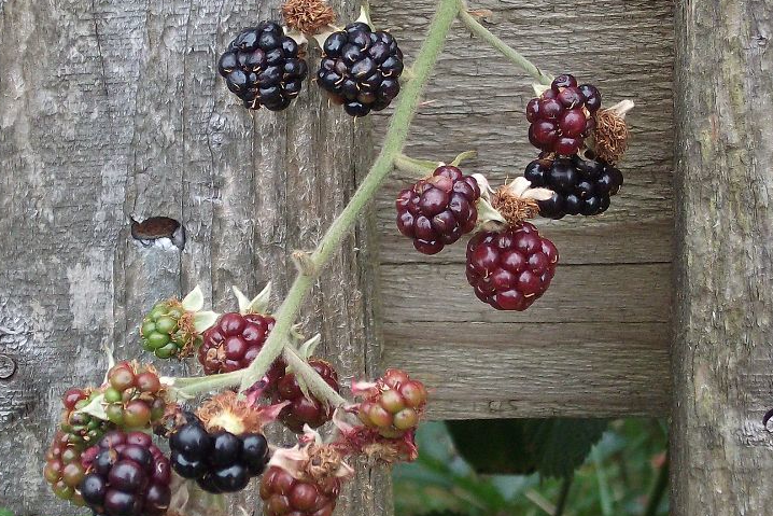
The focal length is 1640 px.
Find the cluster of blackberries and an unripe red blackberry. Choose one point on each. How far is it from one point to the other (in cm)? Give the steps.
Cluster of blackberries: at (219, 450), depth ≈ 30.0 cm
Unripe red blackberry: at (71, 446), depth ≈ 31.5 cm
Gap in the image plane ≈ 2.9 cm
Depth gap = 31.5 - 30.0 = 1.5 cm
Straight-line distance = √(gap in the image plane² + depth gap²) = √(2.9² + 1.5²) = 3.3 cm
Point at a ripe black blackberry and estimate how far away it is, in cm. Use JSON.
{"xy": [218, 456], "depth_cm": 30.1}
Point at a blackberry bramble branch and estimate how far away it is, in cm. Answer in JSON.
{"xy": [258, 349], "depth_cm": 32.7}
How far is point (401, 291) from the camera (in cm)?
42.3
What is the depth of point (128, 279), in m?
0.39
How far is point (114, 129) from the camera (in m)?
0.39
